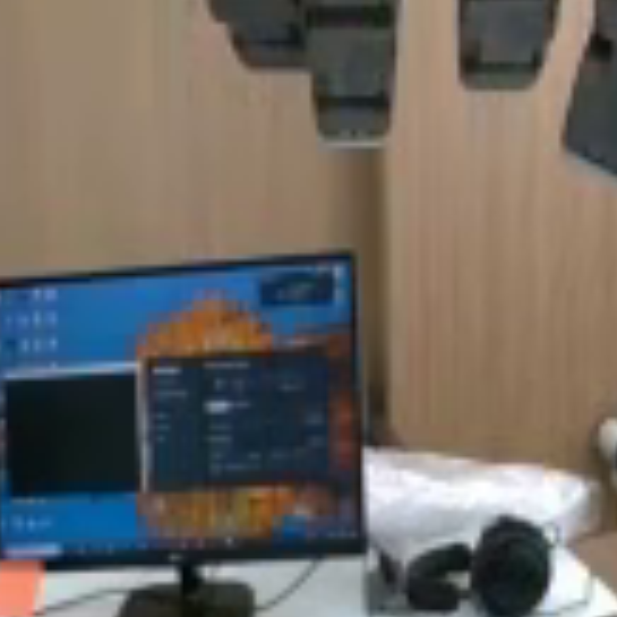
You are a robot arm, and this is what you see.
- Estimate the camera's range to the point at (416, 206). Use inches. Number only.
= 103.8
- Camera distance of the point at (104, 325)? Use inches. Number only.
= 43.6
- From the camera's point of view, how much farther is the point at (31, 133) than the point at (404, 495)? Use inches. Number only.
= 60.3
- Please determine how far apart the point at (416, 206) and the point at (150, 376) are. Use inches. Number only.
= 66.0
- Estimate depth: the point at (150, 376). Use inches. Number only.
= 43.4
- The point at (121, 274) to the point at (104, 325), how far? Use inches. Number only.
= 2.4
